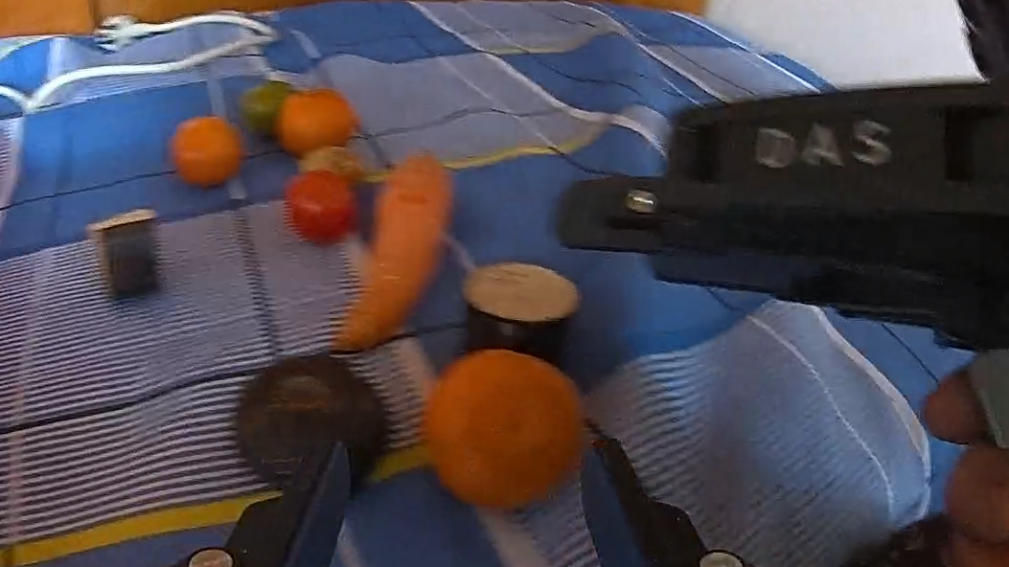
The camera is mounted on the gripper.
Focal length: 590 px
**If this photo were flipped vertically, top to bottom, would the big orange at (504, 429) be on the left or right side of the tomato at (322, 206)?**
right

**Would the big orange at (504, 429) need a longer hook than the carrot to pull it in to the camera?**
no

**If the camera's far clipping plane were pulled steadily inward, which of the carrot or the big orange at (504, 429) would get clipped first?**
the carrot

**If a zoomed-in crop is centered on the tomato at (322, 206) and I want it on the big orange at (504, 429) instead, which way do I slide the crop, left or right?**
right

